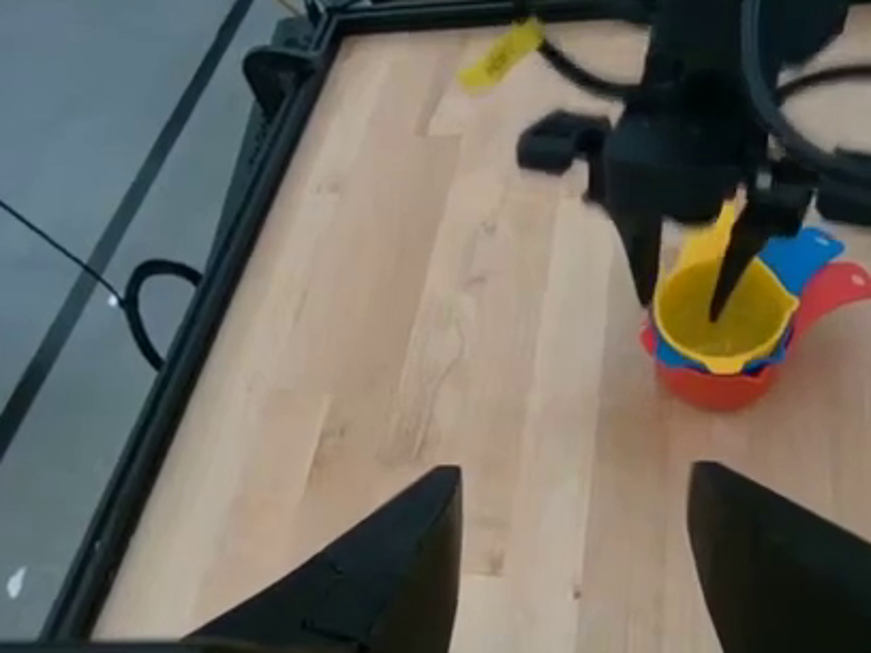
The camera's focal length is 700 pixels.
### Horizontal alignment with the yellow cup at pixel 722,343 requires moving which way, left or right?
right

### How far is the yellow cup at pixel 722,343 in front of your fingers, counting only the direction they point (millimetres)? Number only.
315

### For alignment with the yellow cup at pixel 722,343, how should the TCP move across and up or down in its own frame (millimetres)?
116 right; 73 down

